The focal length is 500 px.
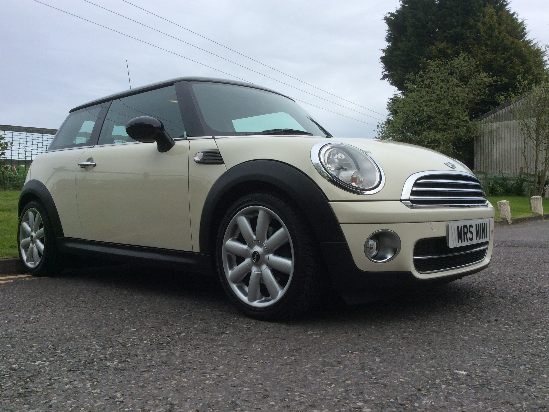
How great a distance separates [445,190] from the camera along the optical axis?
2.82 m

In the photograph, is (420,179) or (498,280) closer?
(420,179)

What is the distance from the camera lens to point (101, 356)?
236 cm

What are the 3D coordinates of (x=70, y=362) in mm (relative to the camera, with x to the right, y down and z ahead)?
(-923, 709, 2281)

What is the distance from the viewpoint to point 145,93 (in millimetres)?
3926

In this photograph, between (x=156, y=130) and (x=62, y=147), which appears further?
(x=62, y=147)

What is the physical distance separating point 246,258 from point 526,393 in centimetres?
157

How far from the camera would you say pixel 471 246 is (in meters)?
2.99

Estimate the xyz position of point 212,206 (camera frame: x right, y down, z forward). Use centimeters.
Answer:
(-37, 0, 304)

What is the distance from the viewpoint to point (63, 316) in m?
3.12

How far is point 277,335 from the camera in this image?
8.54 ft

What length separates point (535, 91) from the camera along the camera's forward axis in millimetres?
23311

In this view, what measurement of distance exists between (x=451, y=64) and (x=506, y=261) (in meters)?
30.7

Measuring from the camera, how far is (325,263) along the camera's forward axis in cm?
269

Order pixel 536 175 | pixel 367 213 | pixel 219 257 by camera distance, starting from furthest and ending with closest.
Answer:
pixel 536 175, pixel 219 257, pixel 367 213

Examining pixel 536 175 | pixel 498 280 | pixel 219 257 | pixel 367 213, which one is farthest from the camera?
pixel 536 175

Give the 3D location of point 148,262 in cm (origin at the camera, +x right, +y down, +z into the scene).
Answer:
(-88, 39, 351)

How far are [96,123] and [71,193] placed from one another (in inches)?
24.9

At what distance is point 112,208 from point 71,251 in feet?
2.70

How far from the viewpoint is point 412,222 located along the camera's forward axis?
260cm

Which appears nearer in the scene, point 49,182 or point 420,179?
point 420,179

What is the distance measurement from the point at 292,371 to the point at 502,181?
89.2 ft

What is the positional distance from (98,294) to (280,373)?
2.22 m
